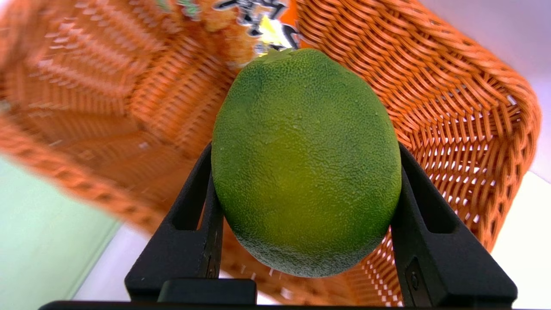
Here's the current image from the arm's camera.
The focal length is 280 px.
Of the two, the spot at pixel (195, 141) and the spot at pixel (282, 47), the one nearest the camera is the spot at pixel (282, 47).
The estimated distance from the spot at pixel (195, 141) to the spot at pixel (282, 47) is 11.2cm.
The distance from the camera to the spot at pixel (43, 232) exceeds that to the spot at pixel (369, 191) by 12.7cm.
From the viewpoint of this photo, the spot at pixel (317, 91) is 8.1cm away.
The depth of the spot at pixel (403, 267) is 8.8cm.
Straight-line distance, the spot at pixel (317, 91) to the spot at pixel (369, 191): 3.4cm.
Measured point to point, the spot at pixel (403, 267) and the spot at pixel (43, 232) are 25.1cm apart.
